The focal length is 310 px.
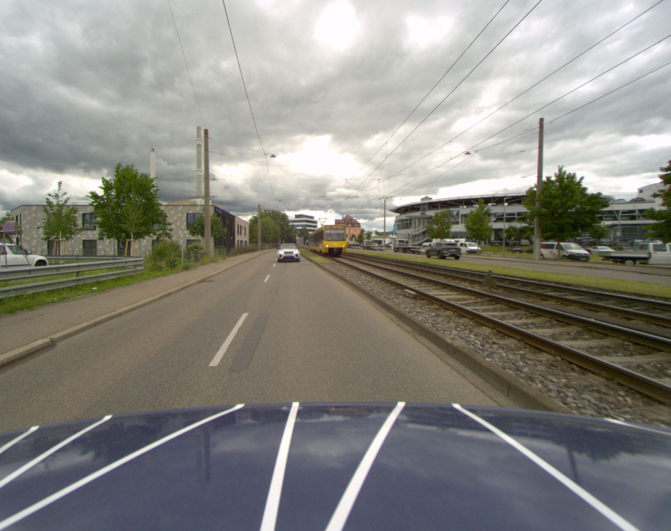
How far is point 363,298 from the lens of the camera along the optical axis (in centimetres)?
911

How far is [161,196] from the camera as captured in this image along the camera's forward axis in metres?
25.0

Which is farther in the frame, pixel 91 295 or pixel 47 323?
pixel 91 295

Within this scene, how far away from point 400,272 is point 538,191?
20.5m

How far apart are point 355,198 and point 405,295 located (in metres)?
20.2

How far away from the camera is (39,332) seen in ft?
17.7

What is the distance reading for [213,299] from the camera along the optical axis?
9.55 meters

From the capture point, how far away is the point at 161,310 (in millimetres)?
7972

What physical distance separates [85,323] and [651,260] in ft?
118

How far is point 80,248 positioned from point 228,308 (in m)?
47.1

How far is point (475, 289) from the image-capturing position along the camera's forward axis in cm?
1232

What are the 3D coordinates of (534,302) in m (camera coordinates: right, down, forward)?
(5.34, 0.97, 9.47)

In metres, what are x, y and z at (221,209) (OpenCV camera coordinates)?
(-18.25, -8.84, 46.55)

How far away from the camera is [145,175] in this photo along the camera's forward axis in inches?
983

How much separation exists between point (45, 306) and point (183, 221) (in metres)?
39.1

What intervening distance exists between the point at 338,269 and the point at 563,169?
81.8 feet

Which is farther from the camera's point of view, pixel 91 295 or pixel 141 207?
pixel 141 207

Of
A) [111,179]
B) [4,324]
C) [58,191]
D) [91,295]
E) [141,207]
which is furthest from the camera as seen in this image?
[141,207]

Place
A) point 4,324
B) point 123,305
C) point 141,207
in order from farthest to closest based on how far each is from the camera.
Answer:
point 141,207 > point 123,305 > point 4,324

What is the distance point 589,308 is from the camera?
912 centimetres

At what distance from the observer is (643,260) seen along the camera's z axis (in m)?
27.6

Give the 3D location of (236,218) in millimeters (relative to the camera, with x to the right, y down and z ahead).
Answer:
(-20425, -9412, 60420)

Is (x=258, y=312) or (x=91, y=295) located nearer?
(x=258, y=312)
